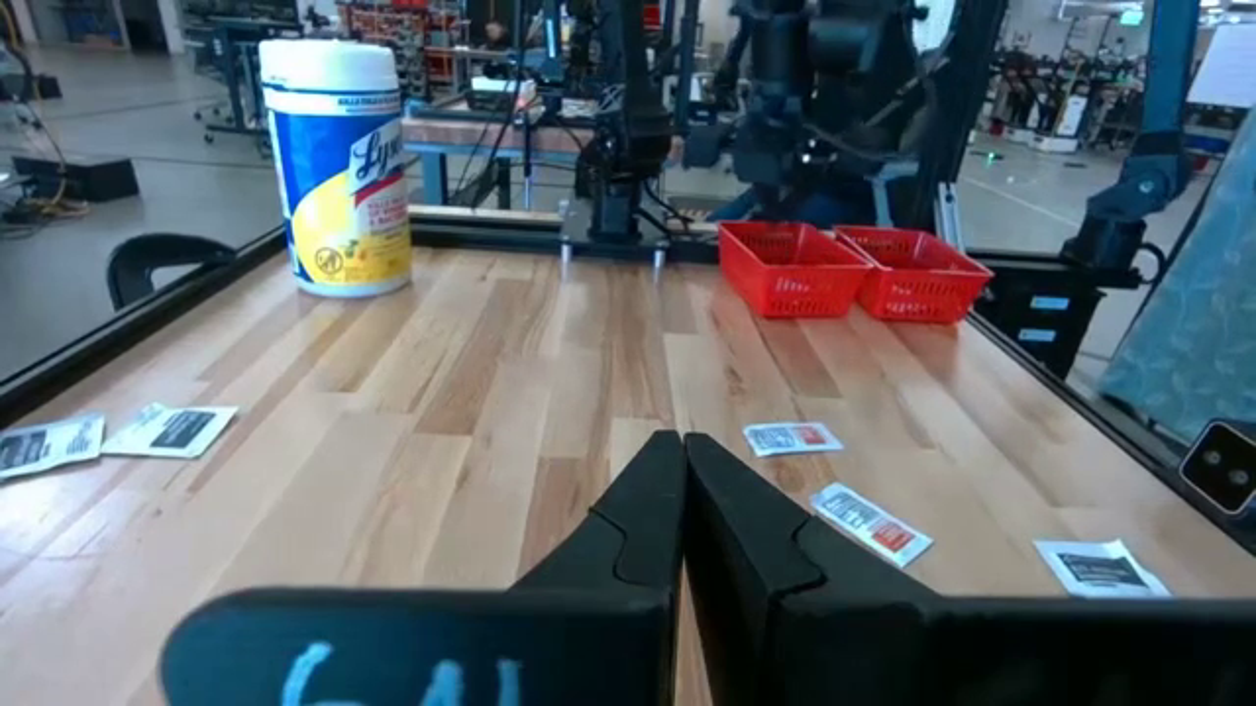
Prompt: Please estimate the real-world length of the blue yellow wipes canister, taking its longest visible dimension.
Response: Approx. 8.3 in

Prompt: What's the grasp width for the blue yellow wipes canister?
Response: Approx. 4.1 in

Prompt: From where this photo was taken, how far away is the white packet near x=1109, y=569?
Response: Approx. 13.1 in

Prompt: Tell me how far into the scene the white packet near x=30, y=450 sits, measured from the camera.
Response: Approx. 14.3 in

